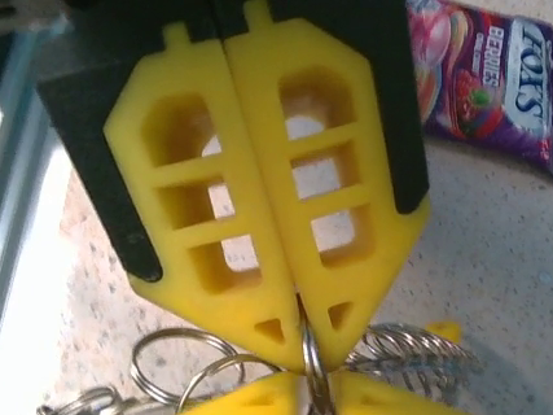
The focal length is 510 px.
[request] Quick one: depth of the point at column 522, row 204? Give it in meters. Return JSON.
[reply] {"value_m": 0.313}
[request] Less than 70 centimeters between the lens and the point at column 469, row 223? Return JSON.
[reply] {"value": true}
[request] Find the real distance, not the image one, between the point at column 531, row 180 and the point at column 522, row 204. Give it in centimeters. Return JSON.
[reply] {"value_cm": 2.1}
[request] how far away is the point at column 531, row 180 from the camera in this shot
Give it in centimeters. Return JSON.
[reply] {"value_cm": 32.2}
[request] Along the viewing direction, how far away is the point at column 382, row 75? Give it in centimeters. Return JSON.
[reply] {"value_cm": 7.6}
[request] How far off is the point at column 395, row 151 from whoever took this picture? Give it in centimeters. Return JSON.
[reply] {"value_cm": 8.1}
